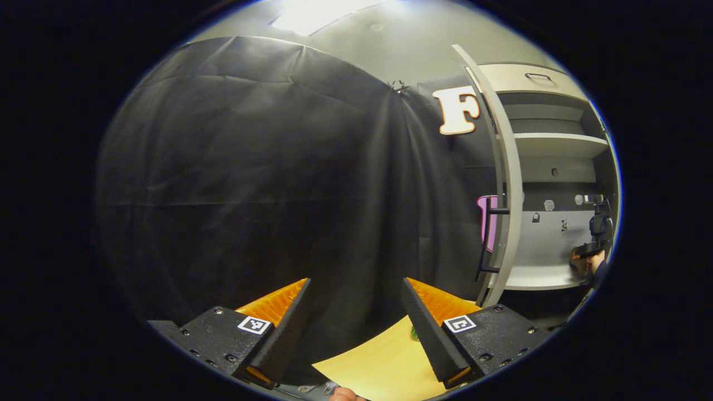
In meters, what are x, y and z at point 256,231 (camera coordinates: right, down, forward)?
(-0.220, 0.068, 0.341)

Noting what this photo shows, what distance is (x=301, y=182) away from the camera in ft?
1.406

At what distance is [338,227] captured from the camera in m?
0.530

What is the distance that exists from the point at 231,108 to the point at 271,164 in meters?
0.191

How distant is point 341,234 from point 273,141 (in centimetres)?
35.8

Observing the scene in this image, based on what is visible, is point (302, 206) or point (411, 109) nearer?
point (302, 206)

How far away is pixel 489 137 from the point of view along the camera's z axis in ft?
1.936

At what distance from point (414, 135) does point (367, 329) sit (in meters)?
1.149

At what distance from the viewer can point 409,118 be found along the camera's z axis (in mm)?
859

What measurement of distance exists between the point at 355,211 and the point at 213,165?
0.445 metres

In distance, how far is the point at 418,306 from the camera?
0.306ft

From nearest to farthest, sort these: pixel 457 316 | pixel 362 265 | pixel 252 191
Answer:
pixel 457 316 → pixel 252 191 → pixel 362 265

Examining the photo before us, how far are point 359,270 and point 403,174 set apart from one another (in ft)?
1.813

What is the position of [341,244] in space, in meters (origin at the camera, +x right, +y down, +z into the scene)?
(-0.051, 0.141, 0.540)

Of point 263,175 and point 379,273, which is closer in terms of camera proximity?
point 263,175

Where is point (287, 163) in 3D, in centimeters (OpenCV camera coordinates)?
(-16.8, -11.2, 39.6)

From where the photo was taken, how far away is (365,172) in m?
0.629

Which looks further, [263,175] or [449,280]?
[449,280]

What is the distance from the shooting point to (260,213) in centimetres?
34.9

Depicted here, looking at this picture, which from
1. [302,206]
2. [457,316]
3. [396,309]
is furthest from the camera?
[396,309]

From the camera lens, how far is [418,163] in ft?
2.833

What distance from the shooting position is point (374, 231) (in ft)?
2.194

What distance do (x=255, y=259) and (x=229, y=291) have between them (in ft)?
0.378
